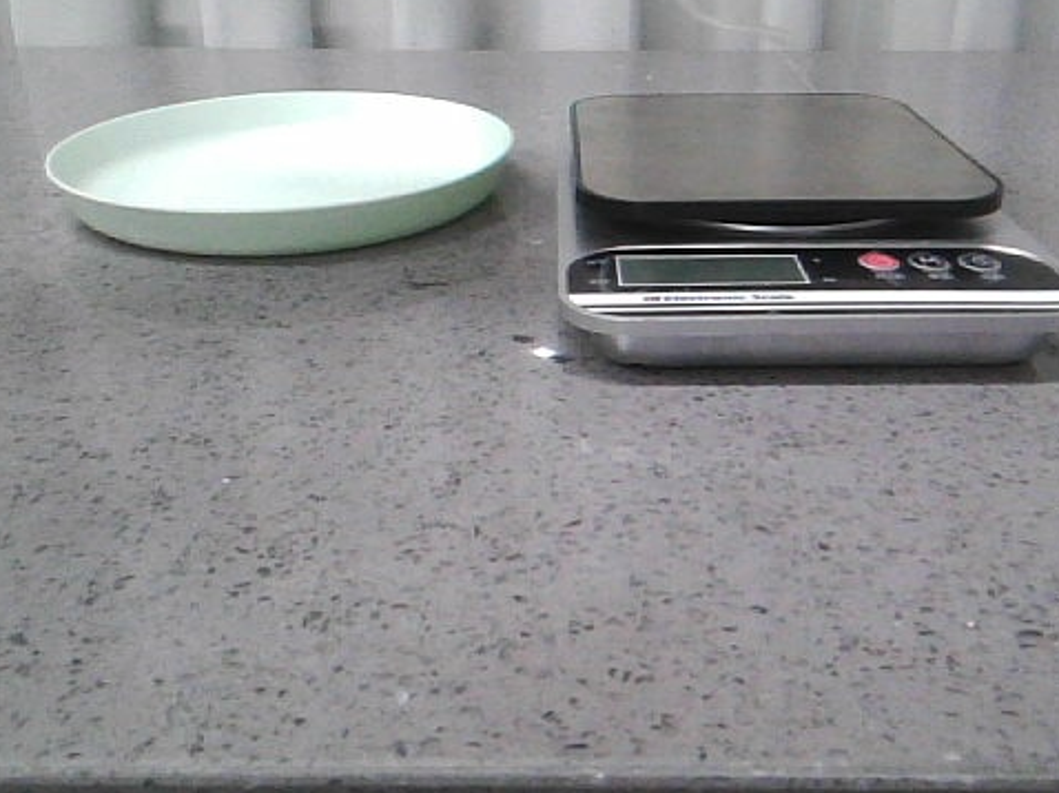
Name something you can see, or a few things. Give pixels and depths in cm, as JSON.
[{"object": "black silver kitchen scale", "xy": [752, 255], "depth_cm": 32.6}]
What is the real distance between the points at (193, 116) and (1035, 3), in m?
0.62
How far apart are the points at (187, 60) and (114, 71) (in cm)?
6.5
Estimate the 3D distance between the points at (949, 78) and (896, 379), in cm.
53.9
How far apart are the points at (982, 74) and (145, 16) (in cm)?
61.0
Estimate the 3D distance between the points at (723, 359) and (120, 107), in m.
0.65
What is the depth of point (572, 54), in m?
0.77
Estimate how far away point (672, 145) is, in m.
0.85
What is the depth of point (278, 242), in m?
0.37
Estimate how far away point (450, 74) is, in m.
0.78
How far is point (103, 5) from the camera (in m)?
0.77
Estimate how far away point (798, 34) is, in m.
0.76
